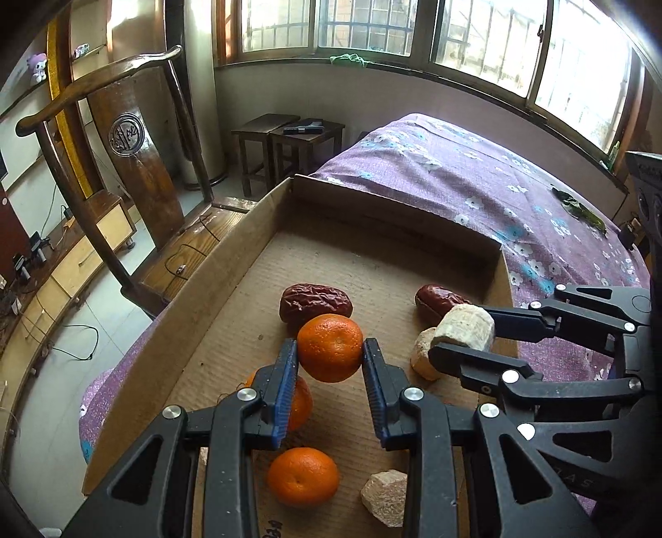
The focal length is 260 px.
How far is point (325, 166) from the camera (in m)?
0.33
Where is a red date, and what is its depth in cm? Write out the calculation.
Pixel: (315, 301)
Edges: (279, 309), (347, 295)
Span in the image = √((347 - 279)² + (309 - 295)²) = 69 px
Actual span ≈ 4.2 cm
Distance = focal length · actual span / span in the image = 260 · 4.2 / 69 = 15.8 cm
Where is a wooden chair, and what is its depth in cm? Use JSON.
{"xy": [137, 166], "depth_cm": 41.2}
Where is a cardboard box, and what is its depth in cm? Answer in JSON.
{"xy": [232, 265], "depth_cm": 17.4}
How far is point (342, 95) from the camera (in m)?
1.14
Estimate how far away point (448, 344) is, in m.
0.11
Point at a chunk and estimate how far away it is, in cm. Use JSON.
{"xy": [466, 326], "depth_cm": 11.5}
